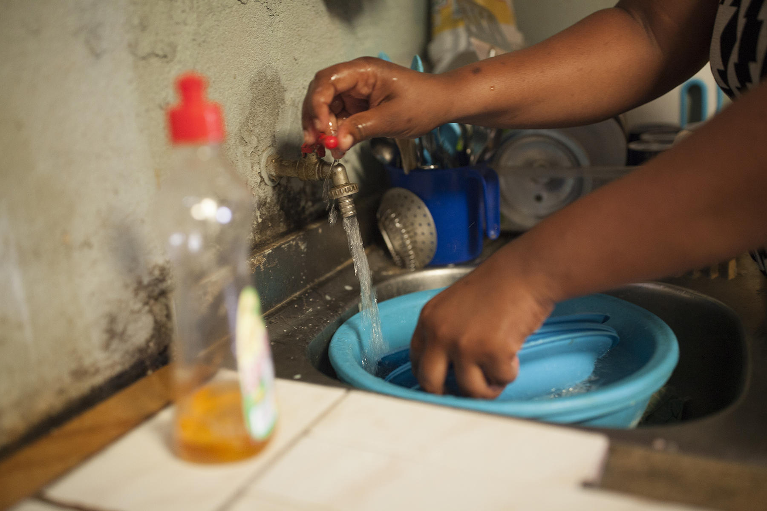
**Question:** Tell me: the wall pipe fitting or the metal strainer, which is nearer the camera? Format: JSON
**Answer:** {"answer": "wall pipe fitting"}

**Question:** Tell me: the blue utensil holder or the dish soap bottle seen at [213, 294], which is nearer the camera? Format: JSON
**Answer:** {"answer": "dish soap bottle"}

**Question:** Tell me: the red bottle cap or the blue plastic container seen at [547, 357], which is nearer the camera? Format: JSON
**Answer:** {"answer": "red bottle cap"}

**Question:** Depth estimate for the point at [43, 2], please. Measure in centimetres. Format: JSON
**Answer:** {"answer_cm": 55.2}

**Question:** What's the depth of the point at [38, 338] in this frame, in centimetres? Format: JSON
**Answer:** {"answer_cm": 55.8}

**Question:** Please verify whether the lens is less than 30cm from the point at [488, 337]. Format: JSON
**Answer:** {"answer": false}

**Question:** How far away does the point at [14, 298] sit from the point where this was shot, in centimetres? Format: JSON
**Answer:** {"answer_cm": 54.2}

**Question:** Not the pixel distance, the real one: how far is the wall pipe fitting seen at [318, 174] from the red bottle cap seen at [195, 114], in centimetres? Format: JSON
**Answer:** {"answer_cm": 27.9}

